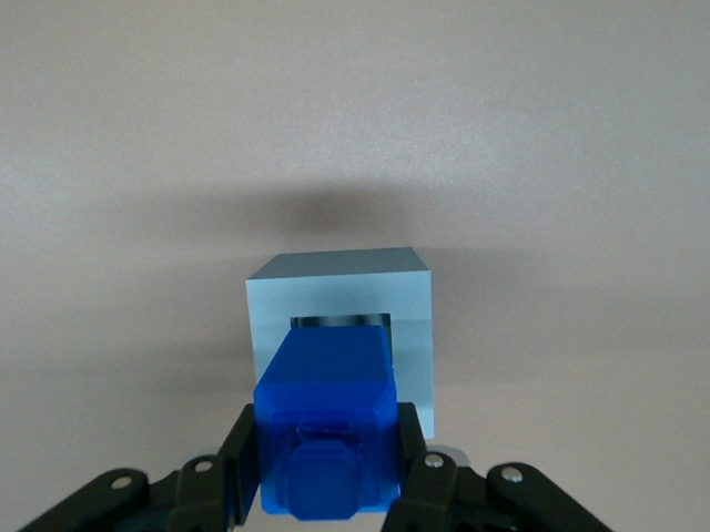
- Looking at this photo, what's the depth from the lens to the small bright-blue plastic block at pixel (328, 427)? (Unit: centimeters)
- approximately 13.5 cm
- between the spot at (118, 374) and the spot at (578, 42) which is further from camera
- the spot at (118, 374)
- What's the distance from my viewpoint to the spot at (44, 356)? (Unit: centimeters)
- approximately 29.5 cm
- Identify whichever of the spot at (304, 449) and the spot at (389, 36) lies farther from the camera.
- the spot at (389, 36)
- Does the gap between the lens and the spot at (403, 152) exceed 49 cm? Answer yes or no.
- no
